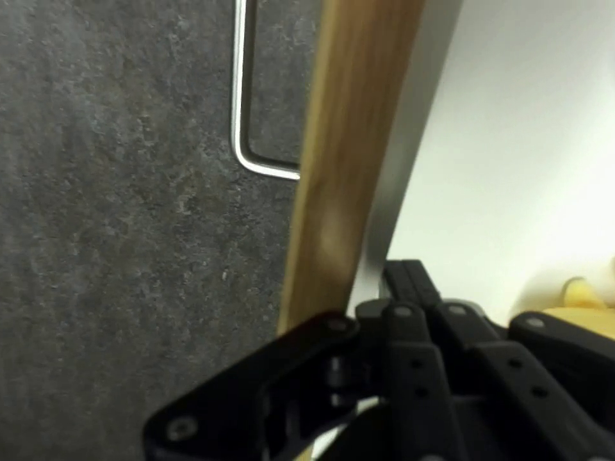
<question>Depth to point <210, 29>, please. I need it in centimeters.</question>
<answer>~91cm.</answer>
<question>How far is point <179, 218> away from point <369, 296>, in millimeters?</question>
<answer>~1078mm.</answer>
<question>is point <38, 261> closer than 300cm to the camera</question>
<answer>Yes.</answer>
